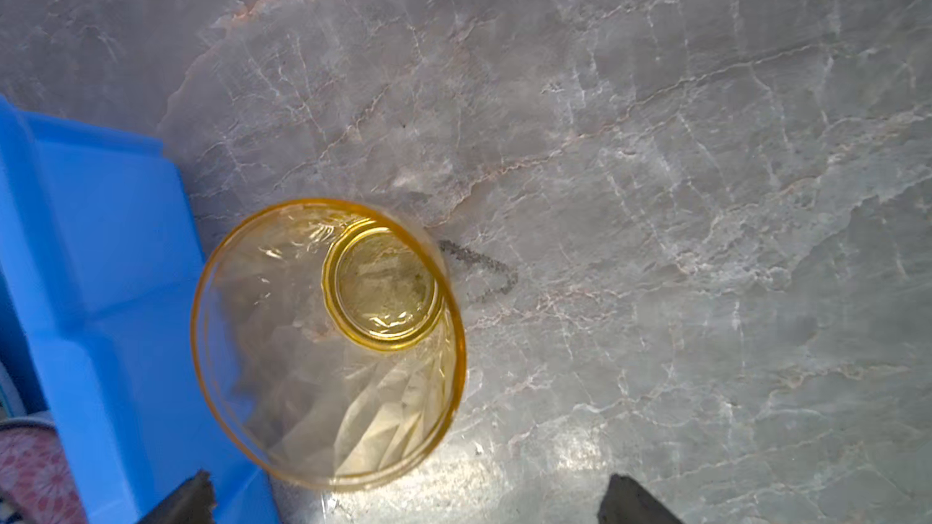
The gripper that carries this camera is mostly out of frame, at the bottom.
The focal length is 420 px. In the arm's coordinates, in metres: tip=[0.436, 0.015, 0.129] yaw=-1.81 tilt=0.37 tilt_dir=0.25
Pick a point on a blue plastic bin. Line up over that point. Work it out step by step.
Blue plastic bin: pixel (26, 213)
Going straight down, the gripper lands at: (419, 438)
Offset right in the image ≈ -0.119 m
Offset up in the image ≈ 0.060 m
Image right, in the arm's axes = (cos(yaw), sin(yaw)) = (cos(-1.81), sin(-1.81)) = (-0.237, -0.972)
Image up, in the arm's axes = (-sin(yaw), cos(yaw)) = (0.972, -0.237)
Move = offset right × image right + offset up × image up = -0.119 × (-0.237, -0.972) + 0.060 × (0.972, -0.237) = (0.087, 0.101) m
Goal = tip + move = (0.436, 0.015) + (0.087, 0.101) = (0.523, 0.116) m
Distance to move = √(0.087² + 0.101²) = 0.133 m
Lined up before the move (within 0.02 m)? 0.133 ≥ 0.02, so no
